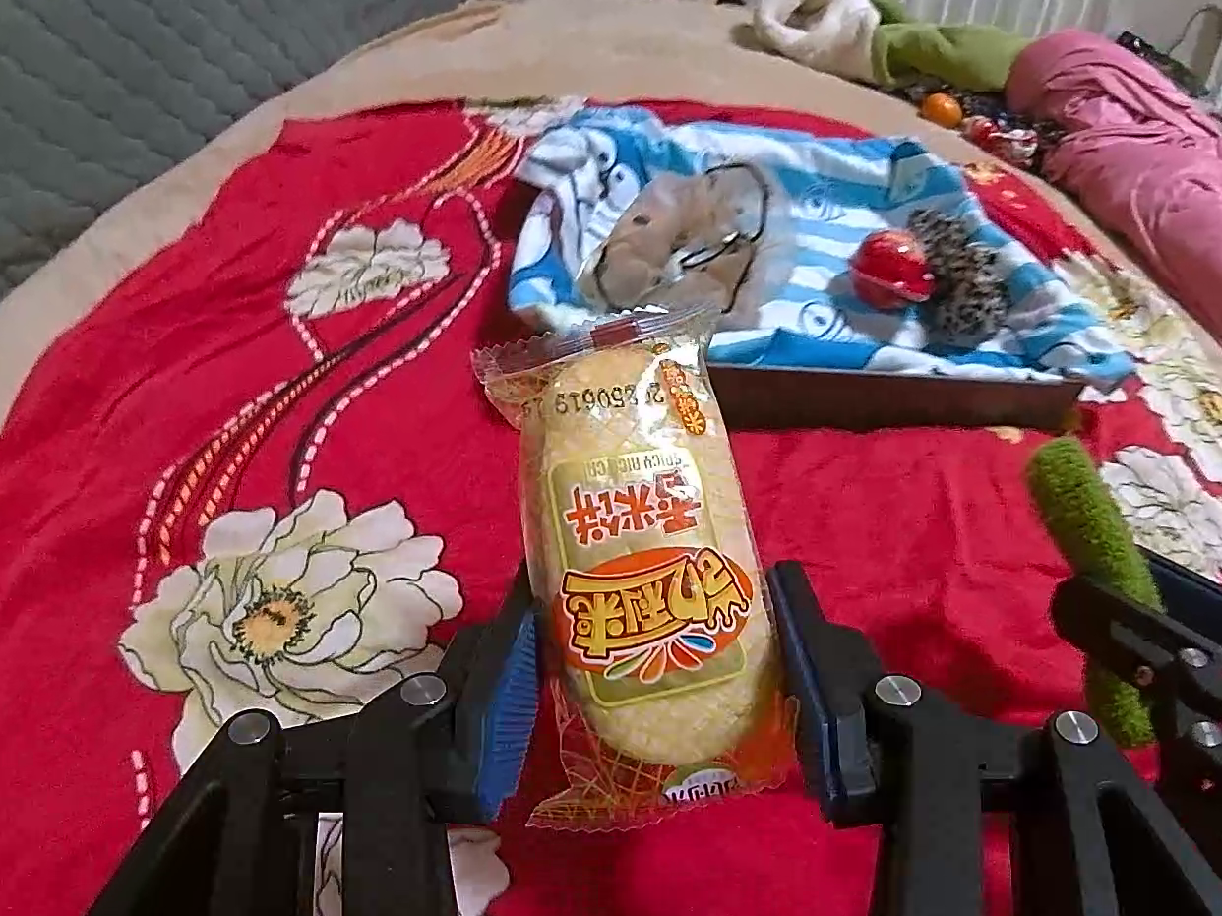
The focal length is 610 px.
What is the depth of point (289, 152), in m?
0.417
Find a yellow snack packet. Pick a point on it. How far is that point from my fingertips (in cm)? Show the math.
Where the fingertips would meet: at (666, 574), depth: about 13.1 cm
Yellow snack packet: at (643, 540), depth: about 10.0 cm
Forward = object depth - fingertip depth = 10.0 - 13.1 = -3.1 cm
Right of the fingertips: about -0.4 cm
Down from the fingertips: about -1.4 cm
Distance = sqrt(forward^2 + right^2 + down^2) = sqrt((-3.1)^2 + (-0.4)^2 + (-1.4)^2) = 3.4 cm
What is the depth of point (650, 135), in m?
0.403
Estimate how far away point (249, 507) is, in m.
0.192
